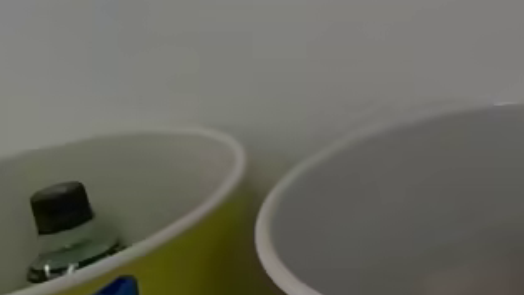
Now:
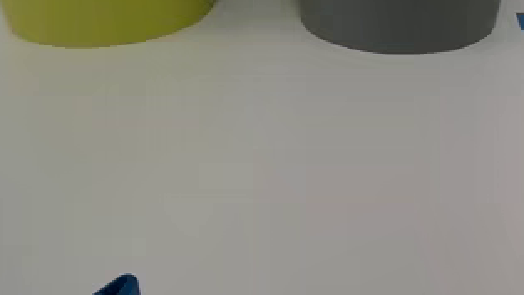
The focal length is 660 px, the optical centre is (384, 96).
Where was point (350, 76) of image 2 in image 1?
out of view
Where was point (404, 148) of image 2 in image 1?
out of view
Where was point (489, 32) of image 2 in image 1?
out of view
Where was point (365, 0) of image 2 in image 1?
out of view
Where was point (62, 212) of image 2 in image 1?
out of view
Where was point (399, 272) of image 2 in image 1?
out of view
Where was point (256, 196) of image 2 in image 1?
out of view
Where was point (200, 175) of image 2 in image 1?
out of view
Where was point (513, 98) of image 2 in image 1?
out of view
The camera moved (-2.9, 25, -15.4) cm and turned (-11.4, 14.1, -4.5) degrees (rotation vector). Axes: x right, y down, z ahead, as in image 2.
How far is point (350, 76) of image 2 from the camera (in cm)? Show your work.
In image 1: out of view, so can't triangulate
Depth ≈ 43.5 cm
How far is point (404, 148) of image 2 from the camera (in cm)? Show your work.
In image 1: out of view, so can't triangulate
Depth ≈ 35.8 cm
